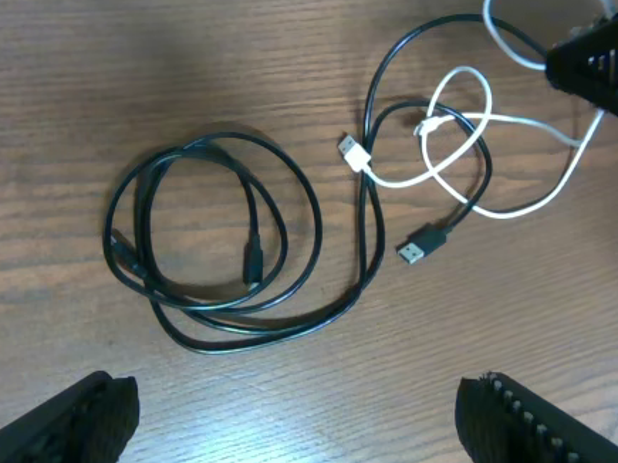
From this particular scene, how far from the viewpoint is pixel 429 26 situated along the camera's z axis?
0.351 metres

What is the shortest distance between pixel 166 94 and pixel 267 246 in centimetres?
11.7

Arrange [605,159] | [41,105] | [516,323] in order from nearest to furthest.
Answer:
[41,105]
[516,323]
[605,159]

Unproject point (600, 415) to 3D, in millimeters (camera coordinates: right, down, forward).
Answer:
(216, 137, 342)

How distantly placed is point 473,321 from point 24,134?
1.031ft

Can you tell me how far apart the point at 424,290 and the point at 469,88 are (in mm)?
162

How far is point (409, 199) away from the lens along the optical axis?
0.329 metres

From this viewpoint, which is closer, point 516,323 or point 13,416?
point 13,416

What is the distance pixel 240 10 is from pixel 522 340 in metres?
0.307

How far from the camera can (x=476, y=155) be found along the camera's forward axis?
1.151ft

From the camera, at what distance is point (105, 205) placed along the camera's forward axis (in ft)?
0.896

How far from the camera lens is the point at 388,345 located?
307mm

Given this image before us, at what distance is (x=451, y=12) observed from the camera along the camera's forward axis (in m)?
0.367

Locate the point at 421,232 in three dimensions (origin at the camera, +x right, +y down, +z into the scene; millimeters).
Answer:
(79, 1, 327)

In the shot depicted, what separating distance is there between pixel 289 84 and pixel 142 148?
0.353ft

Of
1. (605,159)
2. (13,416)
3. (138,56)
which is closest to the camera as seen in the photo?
(13,416)

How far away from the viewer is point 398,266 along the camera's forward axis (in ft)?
1.045

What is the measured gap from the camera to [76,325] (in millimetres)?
258

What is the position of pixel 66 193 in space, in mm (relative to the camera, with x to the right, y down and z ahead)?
(-143, -22, 268)

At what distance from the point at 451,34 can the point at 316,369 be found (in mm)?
274

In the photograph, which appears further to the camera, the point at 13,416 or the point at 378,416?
the point at 378,416

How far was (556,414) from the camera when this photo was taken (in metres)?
0.073

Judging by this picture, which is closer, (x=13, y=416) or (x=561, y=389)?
(x=13, y=416)
